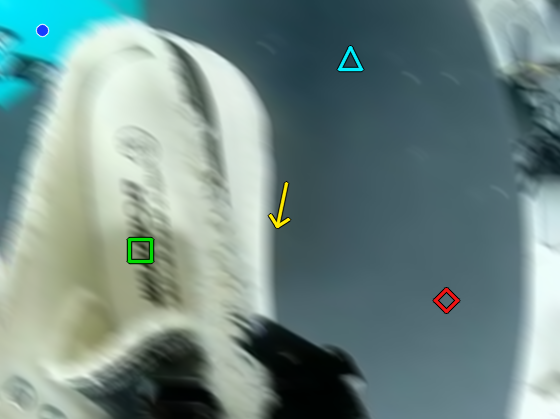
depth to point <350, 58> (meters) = 0.292
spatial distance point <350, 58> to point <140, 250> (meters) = 0.265
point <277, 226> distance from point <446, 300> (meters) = 0.190
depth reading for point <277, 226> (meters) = 0.313
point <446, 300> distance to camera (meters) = 0.298
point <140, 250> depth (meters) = 0.123
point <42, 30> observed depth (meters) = 0.241
